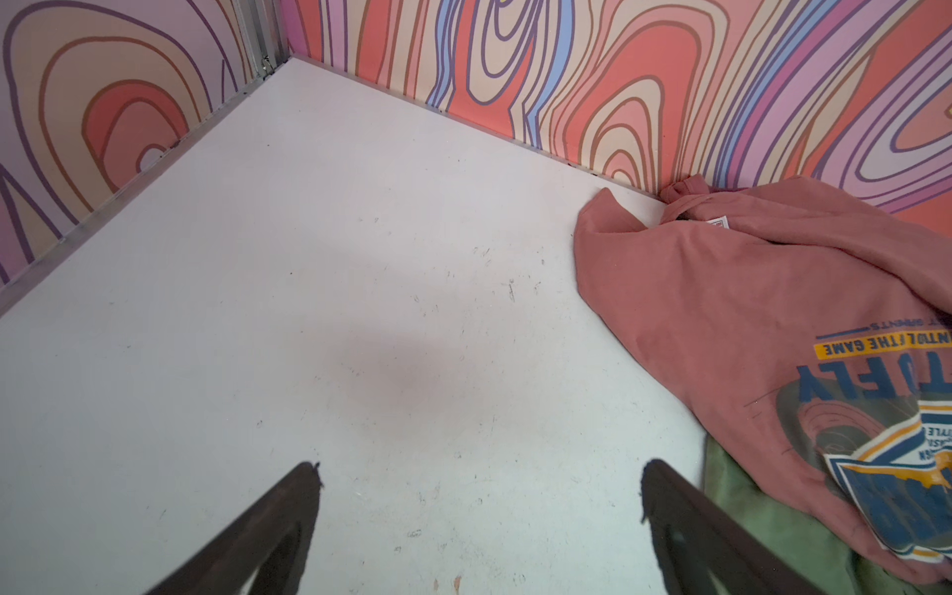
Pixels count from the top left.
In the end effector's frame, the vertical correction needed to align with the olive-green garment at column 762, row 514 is 162 mm down.
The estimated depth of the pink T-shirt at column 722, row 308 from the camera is 279 mm.
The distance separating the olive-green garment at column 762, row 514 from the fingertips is 282 mm.
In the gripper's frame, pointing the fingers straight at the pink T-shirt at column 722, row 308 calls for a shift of 208 mm to the right and 48 mm down.
